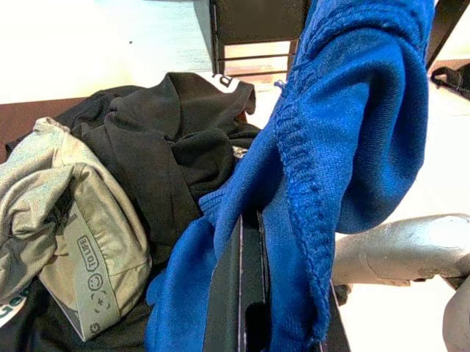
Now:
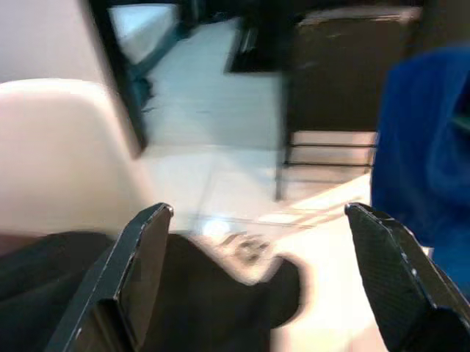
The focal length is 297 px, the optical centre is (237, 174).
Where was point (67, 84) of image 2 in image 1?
out of view
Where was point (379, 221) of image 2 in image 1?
on the gripper
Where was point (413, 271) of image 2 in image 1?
on the gripper
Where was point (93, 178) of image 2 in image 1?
[93, 72]
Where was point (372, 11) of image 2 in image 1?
out of view
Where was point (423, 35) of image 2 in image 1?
out of view
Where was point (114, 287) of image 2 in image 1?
on the gripper
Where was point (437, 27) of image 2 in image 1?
out of view
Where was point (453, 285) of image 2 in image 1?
on the gripper
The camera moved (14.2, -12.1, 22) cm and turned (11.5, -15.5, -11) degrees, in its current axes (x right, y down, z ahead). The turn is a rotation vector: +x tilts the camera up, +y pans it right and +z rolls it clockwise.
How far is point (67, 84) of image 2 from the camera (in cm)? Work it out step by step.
Match in image 1: out of view, so can't triangulate
Depth by eye ≈ 44.4 cm
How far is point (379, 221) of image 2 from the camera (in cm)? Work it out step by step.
Match in image 1: it moves with the camera, so can't triangulate
Depth by eye ≈ 8.8 cm
